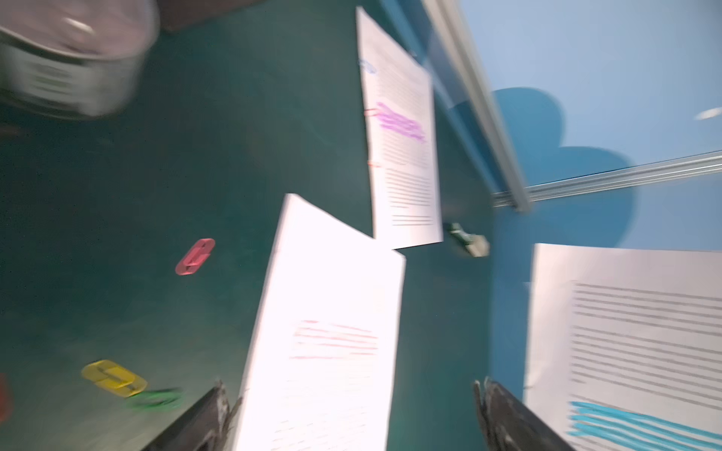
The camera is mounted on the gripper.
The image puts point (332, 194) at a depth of 0.281 m.
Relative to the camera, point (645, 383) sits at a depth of 0.200 m.
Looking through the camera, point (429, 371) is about 0.434 m away.
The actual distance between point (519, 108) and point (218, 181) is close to 0.591 m.
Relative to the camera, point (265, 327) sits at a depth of 0.214 m.
